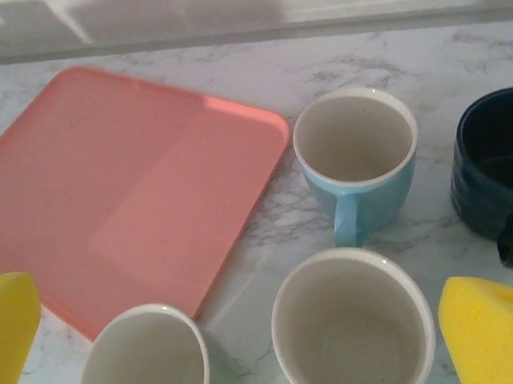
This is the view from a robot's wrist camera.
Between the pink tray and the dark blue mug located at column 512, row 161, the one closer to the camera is the dark blue mug.
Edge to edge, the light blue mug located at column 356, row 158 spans 3 in.
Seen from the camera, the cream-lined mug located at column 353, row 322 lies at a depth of 11 in.
